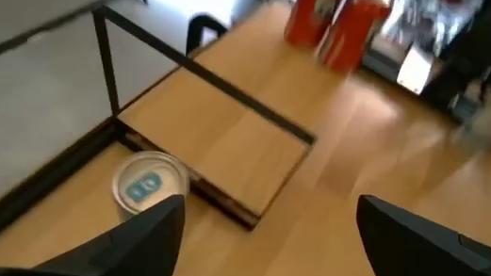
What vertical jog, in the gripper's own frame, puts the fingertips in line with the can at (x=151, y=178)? down 35 mm
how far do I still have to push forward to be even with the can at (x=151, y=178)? 101 mm
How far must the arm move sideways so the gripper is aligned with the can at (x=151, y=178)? left 74 mm
